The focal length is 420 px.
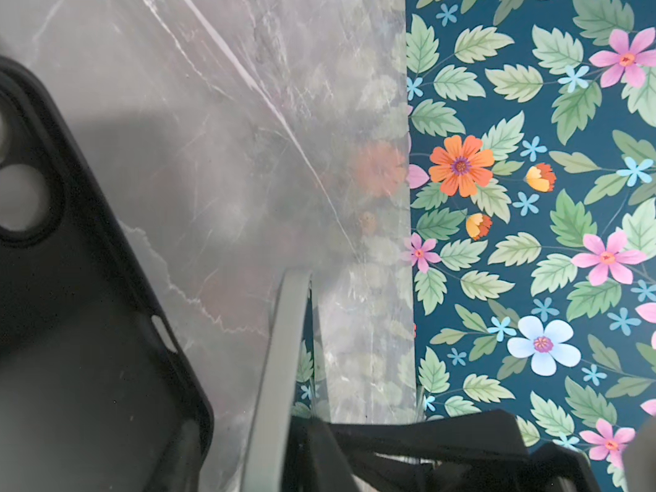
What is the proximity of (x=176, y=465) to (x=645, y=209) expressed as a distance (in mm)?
695

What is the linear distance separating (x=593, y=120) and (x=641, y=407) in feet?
1.264

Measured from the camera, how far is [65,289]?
0.110m

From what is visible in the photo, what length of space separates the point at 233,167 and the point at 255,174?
20mm

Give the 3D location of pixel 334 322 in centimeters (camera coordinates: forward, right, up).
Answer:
(33.7, 0.1, -5.5)

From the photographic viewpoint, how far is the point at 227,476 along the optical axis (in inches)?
7.94

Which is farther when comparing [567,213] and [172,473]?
[567,213]

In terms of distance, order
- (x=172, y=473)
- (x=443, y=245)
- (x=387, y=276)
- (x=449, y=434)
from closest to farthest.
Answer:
1. (x=172, y=473)
2. (x=449, y=434)
3. (x=387, y=276)
4. (x=443, y=245)

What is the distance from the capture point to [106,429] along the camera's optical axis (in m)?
0.129

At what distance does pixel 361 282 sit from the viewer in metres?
0.410

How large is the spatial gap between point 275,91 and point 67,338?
0.164 meters

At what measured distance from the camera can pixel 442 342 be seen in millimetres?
763

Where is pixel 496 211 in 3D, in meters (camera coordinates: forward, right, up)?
(0.675, 0.244, 0.052)

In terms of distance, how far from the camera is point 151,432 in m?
0.149

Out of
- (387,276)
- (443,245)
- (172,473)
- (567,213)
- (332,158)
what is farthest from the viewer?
(443,245)

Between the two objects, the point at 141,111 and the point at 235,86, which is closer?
the point at 141,111

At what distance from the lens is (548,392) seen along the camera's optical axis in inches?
28.68

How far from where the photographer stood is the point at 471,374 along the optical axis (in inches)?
30.05

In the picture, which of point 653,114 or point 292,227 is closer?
point 292,227

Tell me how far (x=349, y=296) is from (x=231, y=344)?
0.615 feet

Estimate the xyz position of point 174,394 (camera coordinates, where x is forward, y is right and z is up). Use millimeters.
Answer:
(159, -61, -54)

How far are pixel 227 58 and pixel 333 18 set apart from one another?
0.163 metres

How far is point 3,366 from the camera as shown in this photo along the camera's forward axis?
9.5 cm
